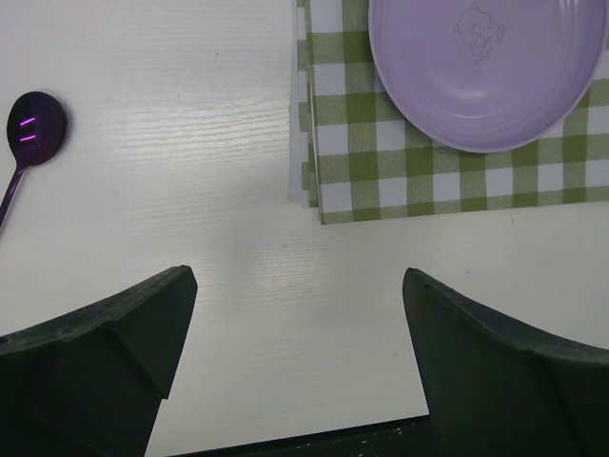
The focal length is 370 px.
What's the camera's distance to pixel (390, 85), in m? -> Roughly 0.287 m.
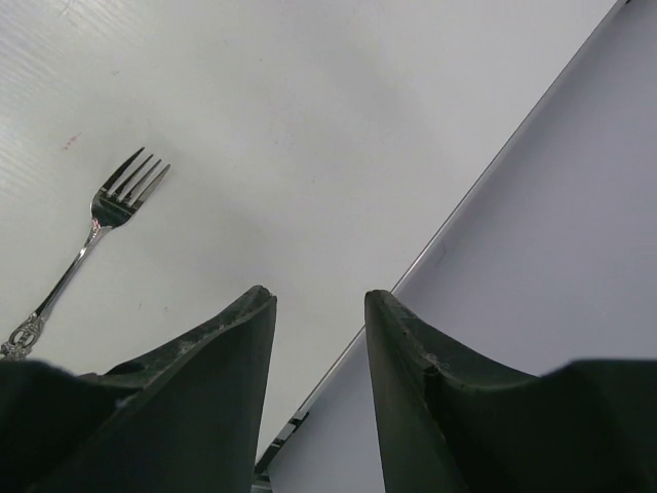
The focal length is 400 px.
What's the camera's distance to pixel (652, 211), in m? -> Roughly 0.333 m.
